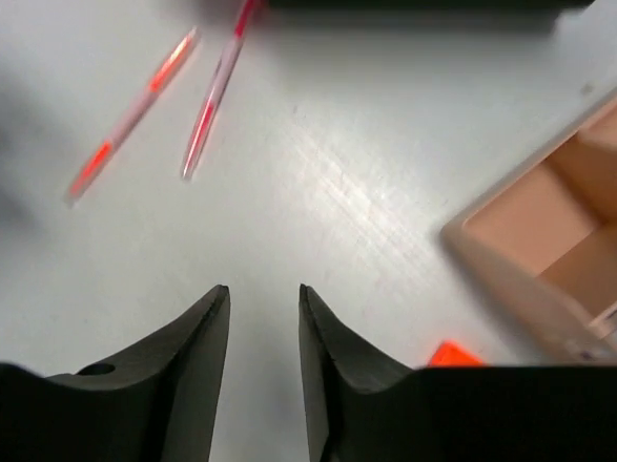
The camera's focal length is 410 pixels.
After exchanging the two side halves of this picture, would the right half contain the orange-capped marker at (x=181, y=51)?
Yes.
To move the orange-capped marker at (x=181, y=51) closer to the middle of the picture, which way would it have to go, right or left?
Right.
